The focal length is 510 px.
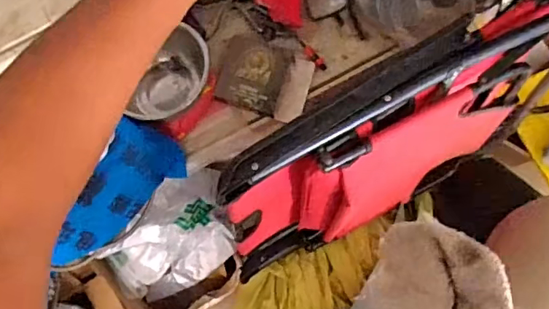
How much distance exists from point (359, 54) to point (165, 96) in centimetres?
39.0

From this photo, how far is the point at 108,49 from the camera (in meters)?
0.32

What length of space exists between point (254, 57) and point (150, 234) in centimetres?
45.3

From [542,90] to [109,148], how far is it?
891mm

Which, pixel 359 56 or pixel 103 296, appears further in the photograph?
pixel 103 296

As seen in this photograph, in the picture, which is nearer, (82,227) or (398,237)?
(398,237)

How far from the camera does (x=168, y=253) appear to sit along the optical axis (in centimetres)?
115.4

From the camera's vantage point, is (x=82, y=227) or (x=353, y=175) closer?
(x=82, y=227)

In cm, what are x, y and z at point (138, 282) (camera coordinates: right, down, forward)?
(-32.8, 30.7, 117.7)

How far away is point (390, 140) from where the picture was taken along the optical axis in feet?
3.76

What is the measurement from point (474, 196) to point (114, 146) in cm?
86.6

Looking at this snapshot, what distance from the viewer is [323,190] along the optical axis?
1109mm

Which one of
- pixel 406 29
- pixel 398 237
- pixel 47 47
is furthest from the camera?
pixel 406 29

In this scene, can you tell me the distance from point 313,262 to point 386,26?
1.777 feet

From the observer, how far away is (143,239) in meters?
1.12

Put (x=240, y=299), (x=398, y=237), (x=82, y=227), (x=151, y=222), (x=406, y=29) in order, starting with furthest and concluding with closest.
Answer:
(x=240, y=299) > (x=151, y=222) > (x=406, y=29) > (x=82, y=227) > (x=398, y=237)

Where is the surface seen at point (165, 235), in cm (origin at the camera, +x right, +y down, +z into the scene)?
(-24.8, 18.4, 112.0)

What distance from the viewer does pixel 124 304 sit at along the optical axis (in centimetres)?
116.9

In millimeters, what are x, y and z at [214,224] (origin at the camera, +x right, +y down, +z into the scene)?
(-141, 162, 1157)

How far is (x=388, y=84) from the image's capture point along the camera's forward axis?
0.79 metres

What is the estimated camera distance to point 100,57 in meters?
0.31

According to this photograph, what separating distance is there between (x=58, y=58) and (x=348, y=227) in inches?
38.46

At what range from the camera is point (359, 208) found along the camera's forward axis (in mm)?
1189
